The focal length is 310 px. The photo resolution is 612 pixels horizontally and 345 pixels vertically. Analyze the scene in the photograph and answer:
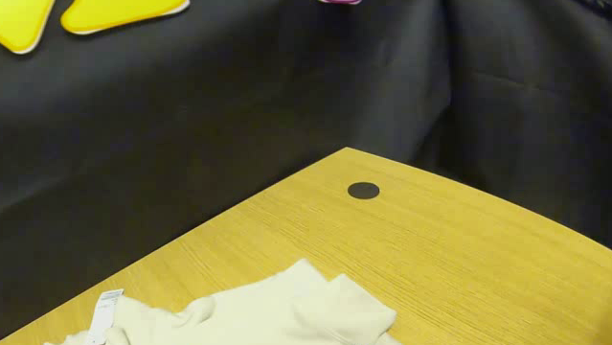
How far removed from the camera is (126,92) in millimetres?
296

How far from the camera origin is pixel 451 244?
36.8 centimetres

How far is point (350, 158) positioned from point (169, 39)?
0.43 meters

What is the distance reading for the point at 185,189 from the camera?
400 millimetres

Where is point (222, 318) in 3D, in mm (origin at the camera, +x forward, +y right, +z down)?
(264, -83, 163)

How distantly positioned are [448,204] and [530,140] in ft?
1.37

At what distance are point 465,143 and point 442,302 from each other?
647 mm

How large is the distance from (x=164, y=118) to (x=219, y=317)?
0.886 ft

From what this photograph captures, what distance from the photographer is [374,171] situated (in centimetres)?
59.1

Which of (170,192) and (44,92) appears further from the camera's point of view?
(170,192)

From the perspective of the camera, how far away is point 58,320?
0.828ft

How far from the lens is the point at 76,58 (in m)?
0.24

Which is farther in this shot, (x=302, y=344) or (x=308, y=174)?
(x=308, y=174)

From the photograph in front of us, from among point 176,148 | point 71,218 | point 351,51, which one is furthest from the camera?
point 351,51

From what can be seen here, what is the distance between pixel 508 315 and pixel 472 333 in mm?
54

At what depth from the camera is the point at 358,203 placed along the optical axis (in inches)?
19.13

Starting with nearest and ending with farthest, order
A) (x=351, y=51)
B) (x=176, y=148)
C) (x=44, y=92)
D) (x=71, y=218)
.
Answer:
(x=44, y=92) < (x=71, y=218) < (x=176, y=148) < (x=351, y=51)

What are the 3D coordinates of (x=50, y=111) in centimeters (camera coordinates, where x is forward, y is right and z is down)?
(23.4, -25.9, -9.2)

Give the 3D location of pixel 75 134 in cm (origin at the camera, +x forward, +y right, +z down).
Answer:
(26.6, -24.7, -6.3)

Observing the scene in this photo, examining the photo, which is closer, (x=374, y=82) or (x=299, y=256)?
(x=299, y=256)

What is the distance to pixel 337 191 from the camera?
1.713ft

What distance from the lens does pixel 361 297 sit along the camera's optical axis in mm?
289

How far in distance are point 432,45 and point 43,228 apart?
0.91m
